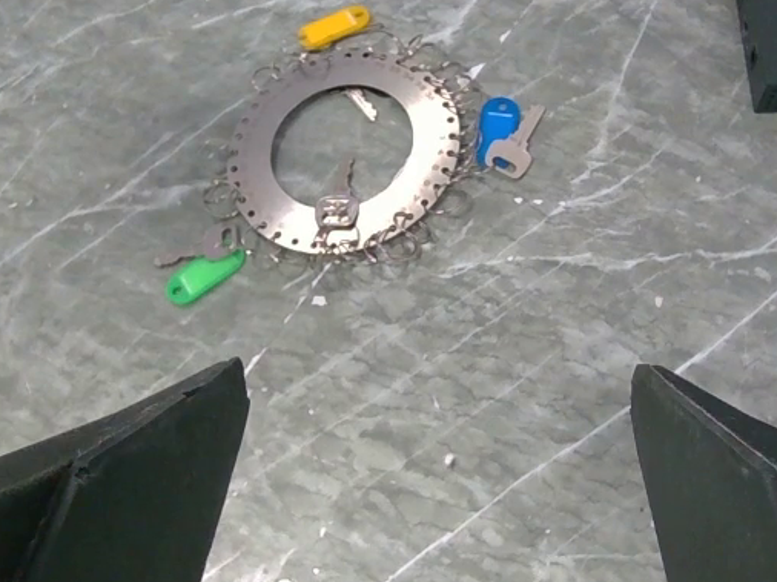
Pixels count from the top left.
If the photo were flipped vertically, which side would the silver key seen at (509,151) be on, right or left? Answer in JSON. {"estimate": "right"}
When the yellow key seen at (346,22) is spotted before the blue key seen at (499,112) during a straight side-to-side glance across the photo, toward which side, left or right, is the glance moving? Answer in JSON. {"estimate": "right"}
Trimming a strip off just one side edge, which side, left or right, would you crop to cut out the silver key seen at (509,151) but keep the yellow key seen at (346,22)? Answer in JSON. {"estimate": "right"}
